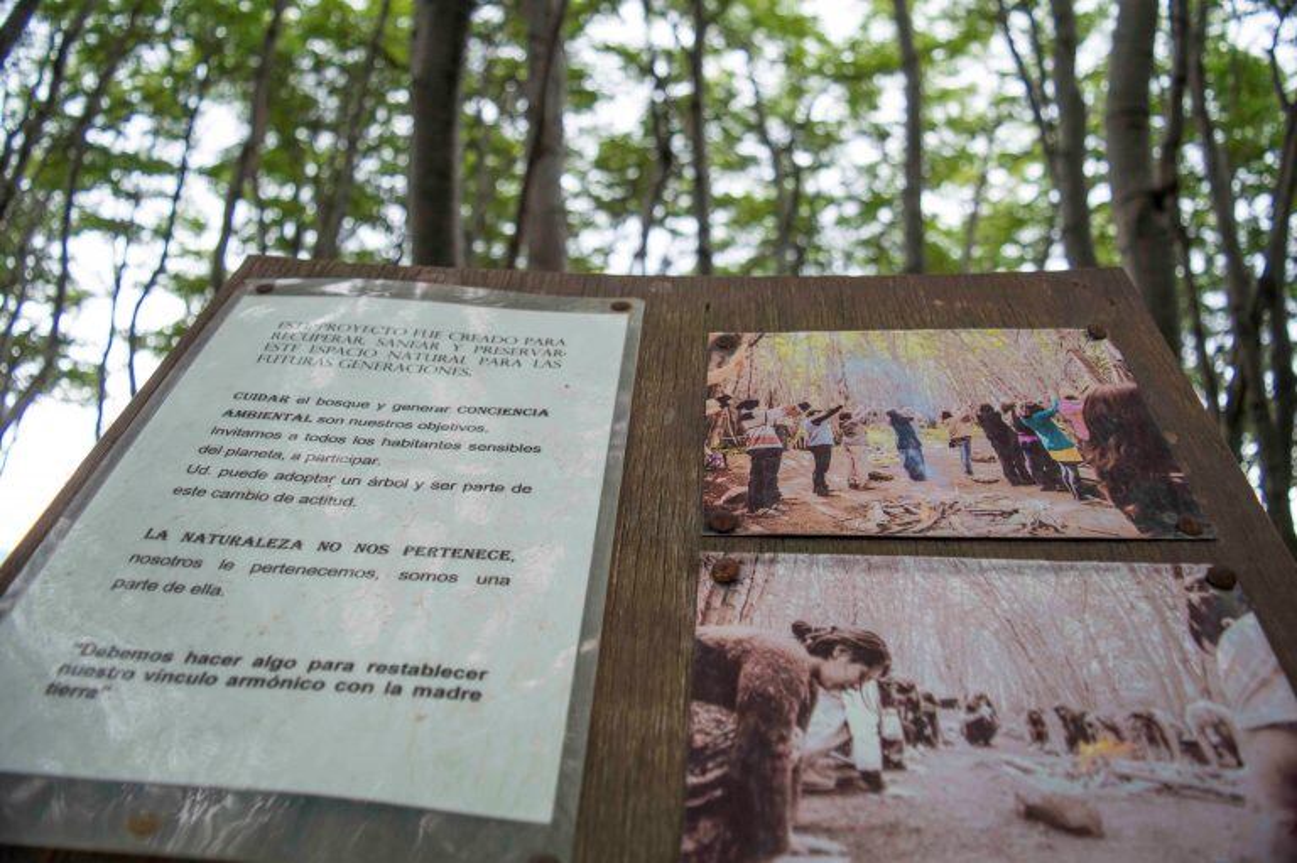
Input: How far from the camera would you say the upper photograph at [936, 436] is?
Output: ~49.7cm
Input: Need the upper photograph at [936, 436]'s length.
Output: ~20.5cm
